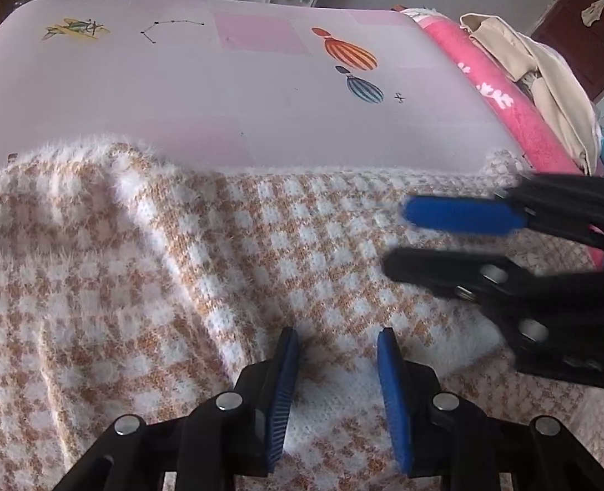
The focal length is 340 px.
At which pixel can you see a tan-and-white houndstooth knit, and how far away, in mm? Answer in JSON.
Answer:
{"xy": [125, 291], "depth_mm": 108}

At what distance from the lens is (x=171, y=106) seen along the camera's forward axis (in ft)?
0.679

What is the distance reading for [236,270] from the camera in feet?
0.386

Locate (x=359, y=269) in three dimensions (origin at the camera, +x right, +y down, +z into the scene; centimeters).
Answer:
(2.3, 1.0, 13.7)

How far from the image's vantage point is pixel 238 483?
0.086 meters

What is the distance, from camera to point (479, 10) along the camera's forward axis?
1678 millimetres

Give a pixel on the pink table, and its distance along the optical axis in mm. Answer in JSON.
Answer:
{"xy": [225, 85], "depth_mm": 238}

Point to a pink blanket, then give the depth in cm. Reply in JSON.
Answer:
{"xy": [503, 108], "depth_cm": 37.8}

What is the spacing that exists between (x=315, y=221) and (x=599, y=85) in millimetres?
2892

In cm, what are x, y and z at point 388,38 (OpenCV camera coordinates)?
(10.6, -27.4, 37.8)

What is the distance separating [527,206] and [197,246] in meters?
0.145

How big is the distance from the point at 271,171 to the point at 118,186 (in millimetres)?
66

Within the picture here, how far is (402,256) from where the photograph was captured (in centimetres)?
13.2

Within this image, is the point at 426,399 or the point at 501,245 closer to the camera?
the point at 426,399

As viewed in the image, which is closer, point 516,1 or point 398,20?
point 398,20

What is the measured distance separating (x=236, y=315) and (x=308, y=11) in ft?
1.409

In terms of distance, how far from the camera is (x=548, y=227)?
13.0 cm

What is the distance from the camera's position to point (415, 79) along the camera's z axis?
34.3 cm

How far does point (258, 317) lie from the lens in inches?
4.45

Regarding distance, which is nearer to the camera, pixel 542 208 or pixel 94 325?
pixel 94 325

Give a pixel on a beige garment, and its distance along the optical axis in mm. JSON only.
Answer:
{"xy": [547, 74], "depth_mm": 404}
